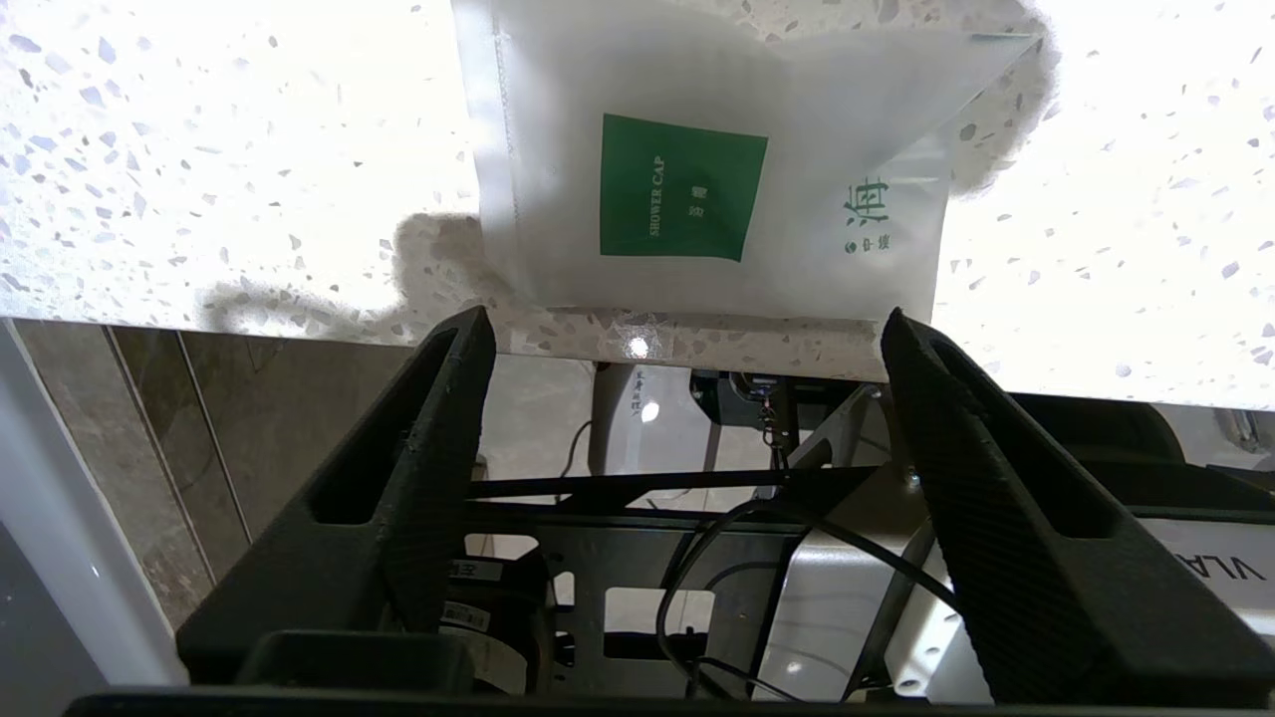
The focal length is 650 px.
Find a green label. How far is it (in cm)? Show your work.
Pixel: (679, 170)
Endpoints: (600, 184), (756, 192)
Size in the image = √((756 - 600)² + (192 - 184)²) = 156 px
Actual size ≈ 3.1 cm
Depth = focal length · actual size / size in the image = 650 · 3.1 / 156 = 12.9 cm
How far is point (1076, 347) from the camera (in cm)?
15.8
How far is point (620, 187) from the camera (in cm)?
12.9
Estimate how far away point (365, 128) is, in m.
0.13
